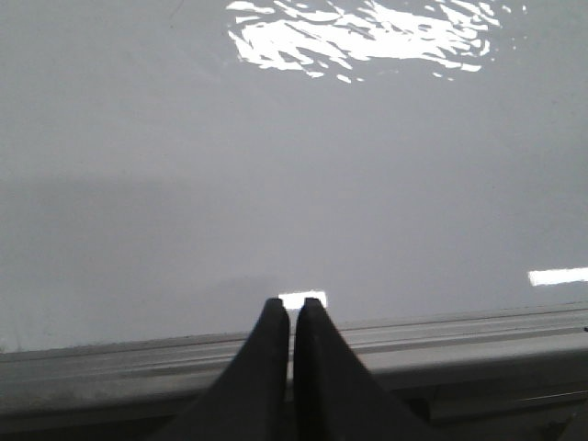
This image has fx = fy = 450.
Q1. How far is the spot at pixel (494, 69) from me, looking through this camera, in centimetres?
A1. Close to 22.3 centimetres.

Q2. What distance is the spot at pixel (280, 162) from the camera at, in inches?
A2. 7.5 inches from the camera.

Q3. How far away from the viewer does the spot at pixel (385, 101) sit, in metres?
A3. About 0.207 metres.

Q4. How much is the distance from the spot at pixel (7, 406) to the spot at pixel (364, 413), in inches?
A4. I get 4.8 inches.

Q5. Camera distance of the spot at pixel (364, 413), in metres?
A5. The spot at pixel (364, 413) sits about 0.068 metres away.

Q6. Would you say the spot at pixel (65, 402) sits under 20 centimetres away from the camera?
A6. yes

